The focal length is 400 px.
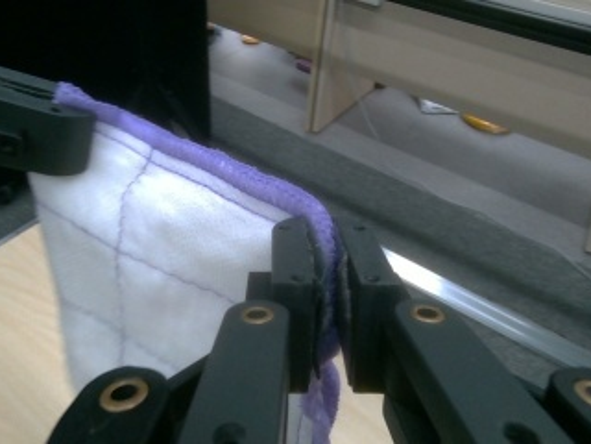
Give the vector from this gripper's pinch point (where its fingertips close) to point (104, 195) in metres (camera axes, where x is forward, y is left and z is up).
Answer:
(0.028, 0.073, 0.016)

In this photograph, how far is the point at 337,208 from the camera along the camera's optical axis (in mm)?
1490

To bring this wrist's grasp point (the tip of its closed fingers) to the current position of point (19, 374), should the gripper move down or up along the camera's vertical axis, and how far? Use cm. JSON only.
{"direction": "down", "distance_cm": 14.5}

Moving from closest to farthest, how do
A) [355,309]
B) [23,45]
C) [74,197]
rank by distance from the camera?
[355,309] < [74,197] < [23,45]

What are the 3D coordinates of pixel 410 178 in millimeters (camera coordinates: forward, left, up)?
(1635, -464, 175)

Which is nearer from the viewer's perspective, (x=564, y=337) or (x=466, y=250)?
(x=564, y=337)

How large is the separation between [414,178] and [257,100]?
0.853 metres

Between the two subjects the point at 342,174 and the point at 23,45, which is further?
the point at 342,174

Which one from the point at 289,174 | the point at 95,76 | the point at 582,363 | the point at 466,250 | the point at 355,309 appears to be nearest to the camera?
the point at 355,309

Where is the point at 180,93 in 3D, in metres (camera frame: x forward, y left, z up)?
(1.414, 0.412, 0.458)

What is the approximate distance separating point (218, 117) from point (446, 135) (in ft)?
3.454

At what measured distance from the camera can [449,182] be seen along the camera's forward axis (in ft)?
5.389

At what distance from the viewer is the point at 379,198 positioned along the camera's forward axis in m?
1.541

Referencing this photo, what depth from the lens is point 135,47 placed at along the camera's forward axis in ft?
4.293

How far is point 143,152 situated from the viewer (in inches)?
5.32

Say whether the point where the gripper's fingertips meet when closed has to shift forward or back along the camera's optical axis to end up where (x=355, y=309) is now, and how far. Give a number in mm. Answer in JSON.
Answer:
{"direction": "back", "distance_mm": 35}

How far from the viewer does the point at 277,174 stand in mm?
1596

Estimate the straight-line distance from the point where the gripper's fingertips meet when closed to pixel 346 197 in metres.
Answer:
1.437

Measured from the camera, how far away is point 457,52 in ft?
4.271

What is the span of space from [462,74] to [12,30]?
1324 millimetres

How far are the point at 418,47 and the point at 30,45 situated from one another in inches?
46.31

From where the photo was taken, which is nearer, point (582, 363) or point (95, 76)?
point (582, 363)

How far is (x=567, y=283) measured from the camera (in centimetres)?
132.8

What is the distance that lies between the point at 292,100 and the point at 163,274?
76.81 inches

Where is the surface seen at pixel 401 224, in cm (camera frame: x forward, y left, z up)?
(145.4, -37.9, -1.0)

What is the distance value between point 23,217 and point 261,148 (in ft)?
3.008

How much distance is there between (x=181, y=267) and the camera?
12.1cm
